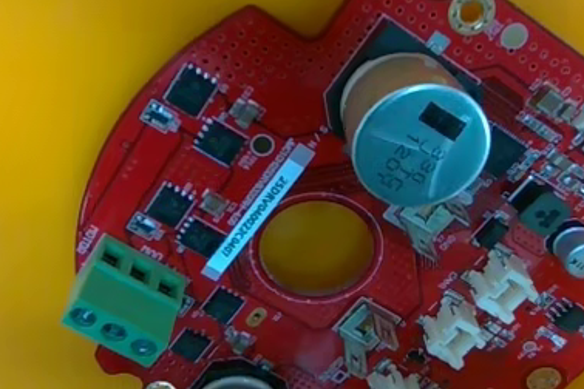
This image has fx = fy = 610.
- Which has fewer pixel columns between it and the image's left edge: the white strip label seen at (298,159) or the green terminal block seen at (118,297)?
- The green terminal block
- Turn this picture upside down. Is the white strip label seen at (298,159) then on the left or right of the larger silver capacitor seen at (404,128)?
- Right
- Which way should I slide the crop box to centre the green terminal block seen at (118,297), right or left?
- Left
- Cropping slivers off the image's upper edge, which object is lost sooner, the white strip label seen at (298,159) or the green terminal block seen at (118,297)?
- The white strip label
